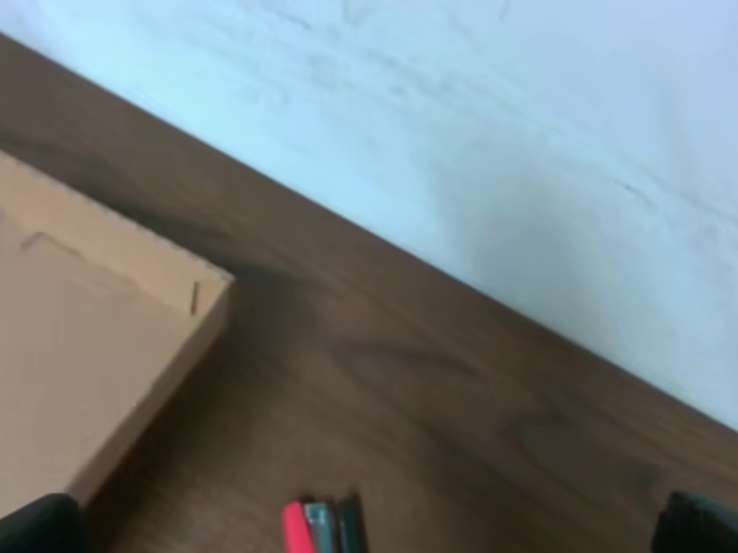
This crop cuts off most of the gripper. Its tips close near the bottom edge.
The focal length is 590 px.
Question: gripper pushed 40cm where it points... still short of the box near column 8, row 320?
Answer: no

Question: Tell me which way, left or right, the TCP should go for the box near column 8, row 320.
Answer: Left!

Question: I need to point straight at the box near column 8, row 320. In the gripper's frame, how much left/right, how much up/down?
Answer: 17.0cm left, 4.3cm down

